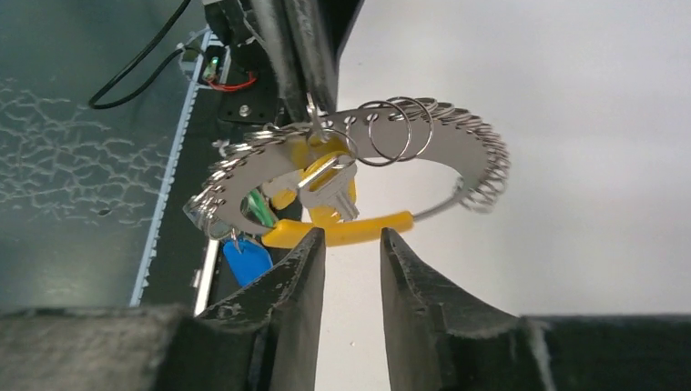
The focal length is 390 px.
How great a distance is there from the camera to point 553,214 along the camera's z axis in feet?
1.486

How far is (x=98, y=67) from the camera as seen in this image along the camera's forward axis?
0.525 m

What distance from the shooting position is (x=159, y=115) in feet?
1.637

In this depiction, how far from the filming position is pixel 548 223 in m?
0.449

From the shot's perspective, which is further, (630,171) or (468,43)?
(468,43)

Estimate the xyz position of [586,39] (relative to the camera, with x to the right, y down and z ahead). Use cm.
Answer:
(34.4, -22.3, 54.1)

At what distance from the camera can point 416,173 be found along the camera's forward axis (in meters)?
0.472

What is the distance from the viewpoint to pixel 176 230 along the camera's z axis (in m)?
0.447

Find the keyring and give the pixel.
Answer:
(462, 145)

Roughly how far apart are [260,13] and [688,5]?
74.1 centimetres

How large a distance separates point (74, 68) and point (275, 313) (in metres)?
0.603

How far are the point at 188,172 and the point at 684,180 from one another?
0.604 meters

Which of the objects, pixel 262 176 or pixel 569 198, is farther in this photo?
pixel 569 198

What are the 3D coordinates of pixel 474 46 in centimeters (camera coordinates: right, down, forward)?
(18.1, -20.8, 53.8)

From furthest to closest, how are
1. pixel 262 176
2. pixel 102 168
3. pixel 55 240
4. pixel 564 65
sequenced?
pixel 564 65
pixel 102 168
pixel 55 240
pixel 262 176

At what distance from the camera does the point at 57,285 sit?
0.429 m

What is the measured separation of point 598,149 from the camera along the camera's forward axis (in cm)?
48.1

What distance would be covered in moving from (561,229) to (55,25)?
0.722 meters
